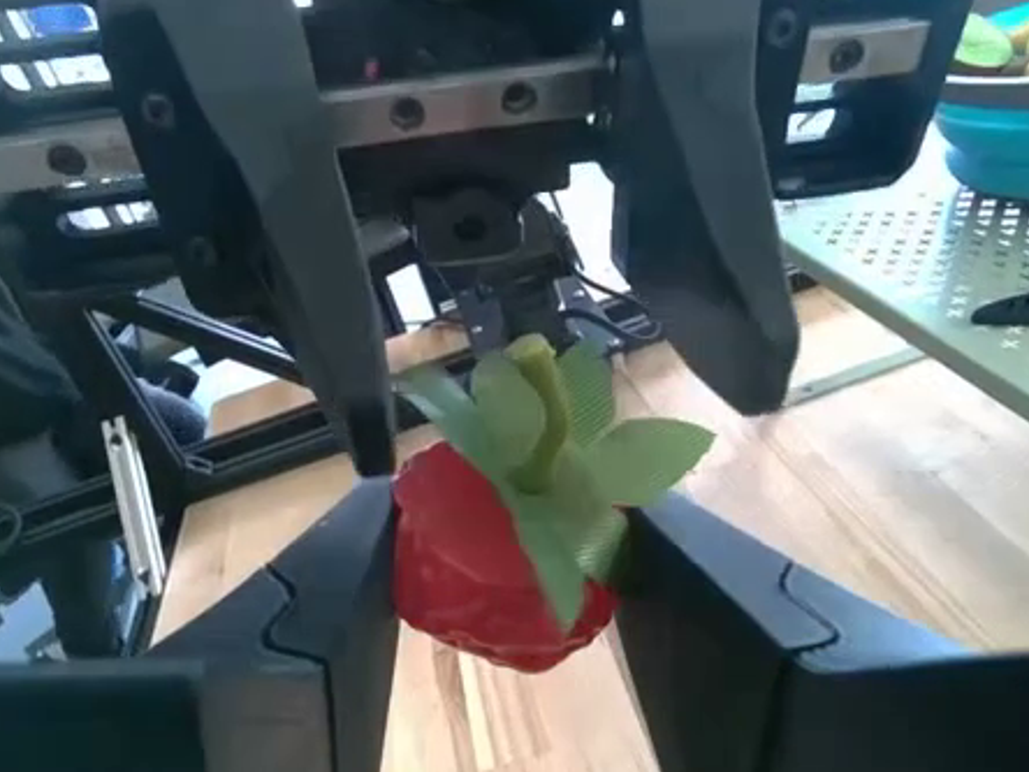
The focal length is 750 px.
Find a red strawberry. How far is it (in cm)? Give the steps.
Pixel: (469, 599)
Edges: (396, 504), (561, 657)
Size in pixels = sqrt((561 - 396)^2 + (657 - 504)^2) = 225 px
Physical size: about 2.7 cm
Distance from the camera = focal length * physical size / size in pixels = 750 * 2.7 / 225 = 9.0 cm
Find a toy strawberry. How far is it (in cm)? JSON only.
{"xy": [515, 492], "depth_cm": 9.5}
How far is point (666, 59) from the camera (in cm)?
10.1
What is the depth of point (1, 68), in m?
0.13
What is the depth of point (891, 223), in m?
0.42
